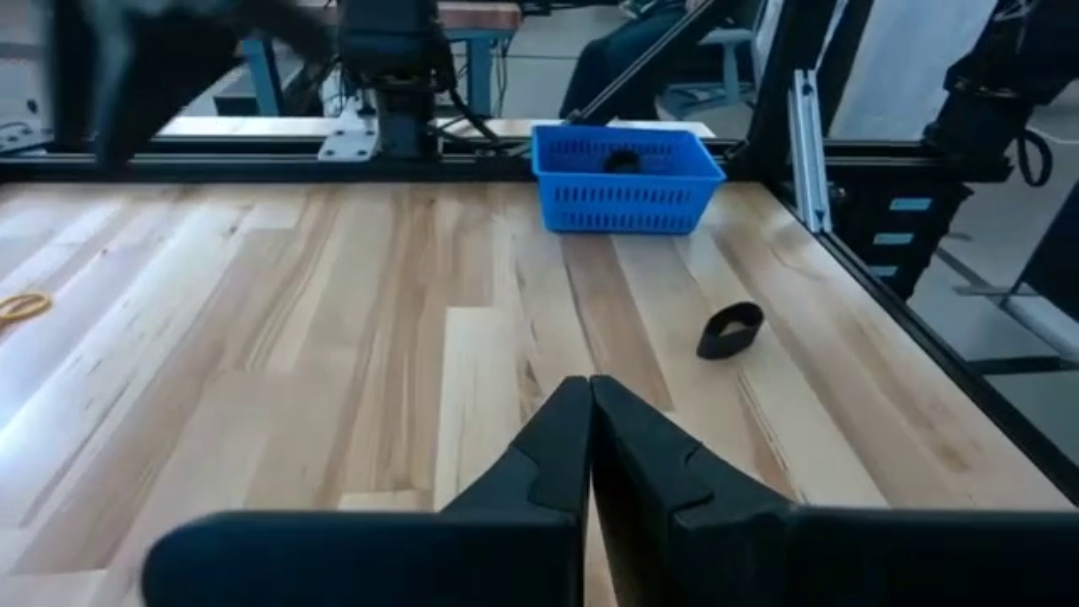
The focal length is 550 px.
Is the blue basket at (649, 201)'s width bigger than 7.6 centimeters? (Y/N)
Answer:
Y
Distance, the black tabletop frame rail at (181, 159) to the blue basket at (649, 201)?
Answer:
Approx. 43.6 centimeters
